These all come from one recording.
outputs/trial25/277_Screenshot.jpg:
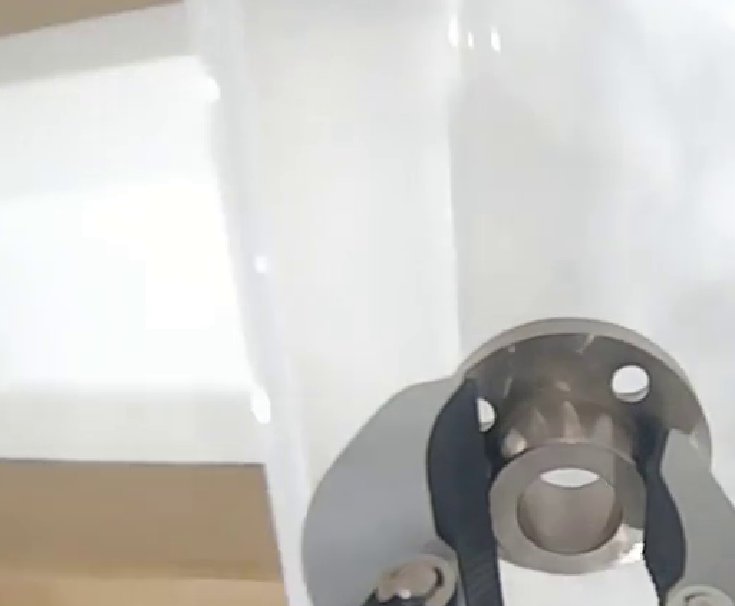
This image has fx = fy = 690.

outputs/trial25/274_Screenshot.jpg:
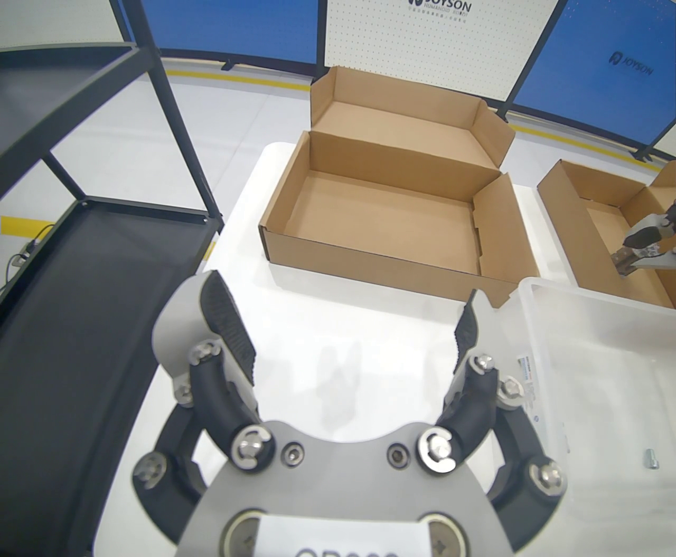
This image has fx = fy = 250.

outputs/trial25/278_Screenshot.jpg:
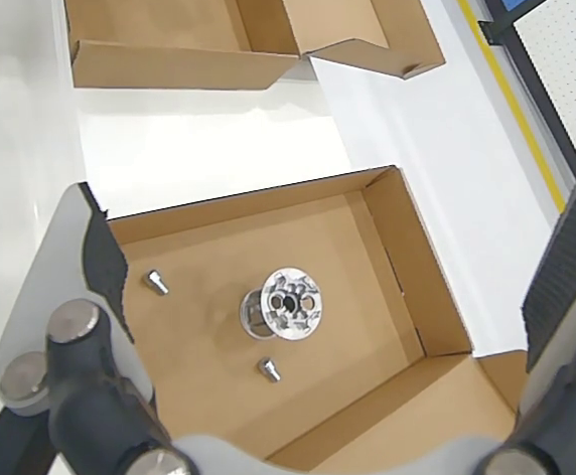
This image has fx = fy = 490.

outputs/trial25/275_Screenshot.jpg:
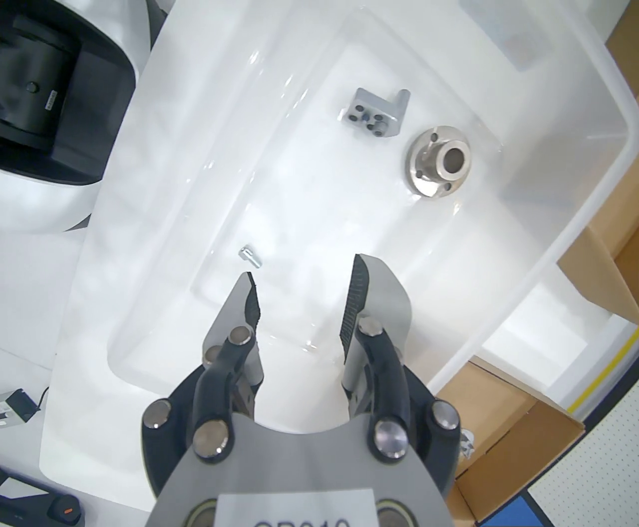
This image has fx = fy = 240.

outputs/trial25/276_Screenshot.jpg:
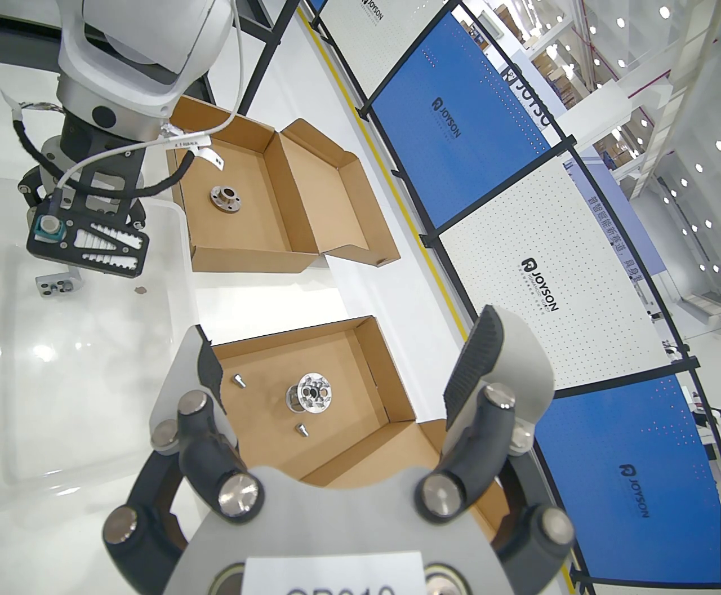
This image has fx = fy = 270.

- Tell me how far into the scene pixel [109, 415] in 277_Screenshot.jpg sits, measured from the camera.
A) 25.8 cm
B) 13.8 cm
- A
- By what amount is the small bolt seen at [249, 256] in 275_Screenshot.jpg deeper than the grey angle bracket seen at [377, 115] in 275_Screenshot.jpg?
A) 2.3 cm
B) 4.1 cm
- B
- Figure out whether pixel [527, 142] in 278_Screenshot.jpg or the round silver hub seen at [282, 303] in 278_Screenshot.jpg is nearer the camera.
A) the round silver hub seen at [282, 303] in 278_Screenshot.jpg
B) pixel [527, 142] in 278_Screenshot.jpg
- A
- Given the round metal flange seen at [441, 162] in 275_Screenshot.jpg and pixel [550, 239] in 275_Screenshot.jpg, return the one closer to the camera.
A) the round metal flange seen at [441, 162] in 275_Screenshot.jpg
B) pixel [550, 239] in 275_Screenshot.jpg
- B
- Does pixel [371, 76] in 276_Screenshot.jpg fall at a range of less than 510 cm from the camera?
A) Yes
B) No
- A
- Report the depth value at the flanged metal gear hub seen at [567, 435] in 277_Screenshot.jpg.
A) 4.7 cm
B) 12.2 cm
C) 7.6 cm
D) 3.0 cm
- B
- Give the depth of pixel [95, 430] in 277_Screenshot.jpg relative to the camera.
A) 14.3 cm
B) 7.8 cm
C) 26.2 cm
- C
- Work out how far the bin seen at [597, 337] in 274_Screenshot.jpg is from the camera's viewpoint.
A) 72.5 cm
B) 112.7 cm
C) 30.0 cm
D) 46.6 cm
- C
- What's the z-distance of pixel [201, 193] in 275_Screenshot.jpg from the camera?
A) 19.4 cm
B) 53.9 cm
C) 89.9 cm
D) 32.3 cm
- A
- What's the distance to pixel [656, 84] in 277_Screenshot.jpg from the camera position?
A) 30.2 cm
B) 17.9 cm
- B
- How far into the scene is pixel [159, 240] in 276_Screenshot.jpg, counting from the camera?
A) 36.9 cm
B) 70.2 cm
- A
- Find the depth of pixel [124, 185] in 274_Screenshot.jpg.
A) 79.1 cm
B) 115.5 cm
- B
